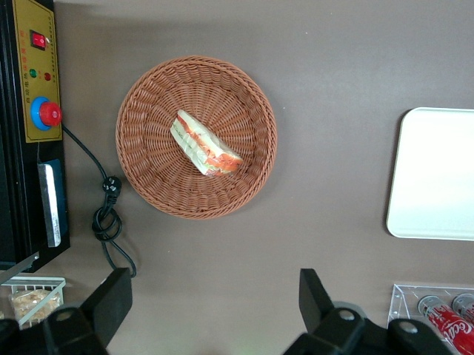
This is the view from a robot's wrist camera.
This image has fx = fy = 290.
The move that takes the tool tip to the basket located at (206, 86), in its own frame, is 4.7 cm to the left, 16.4 cm up and 40.6 cm forward.
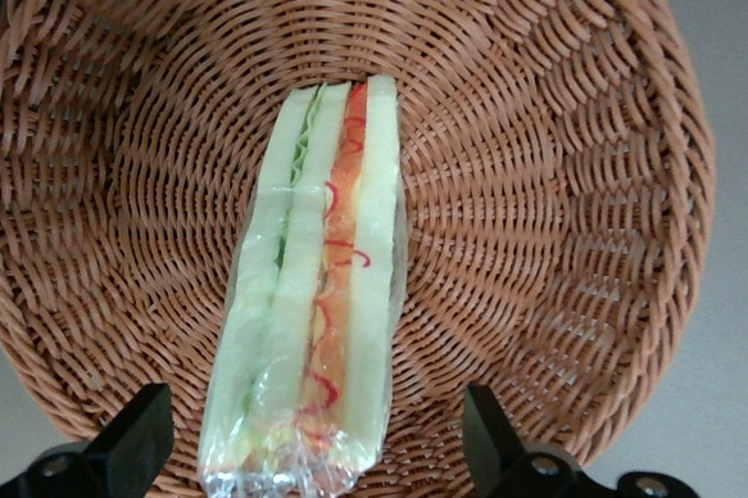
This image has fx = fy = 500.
The move that takes the tool tip to the basket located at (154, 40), in its own frame, is 7.8 cm to the left, 12.6 cm up and 7.9 cm forward.
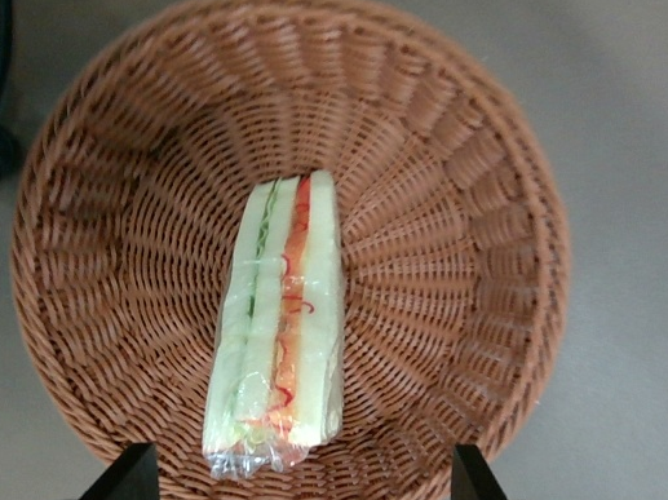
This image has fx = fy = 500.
The move that takes the tool tip to the basket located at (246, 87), in its own frame, is 4.3 cm to the left, 14.5 cm up and 14.1 cm forward.
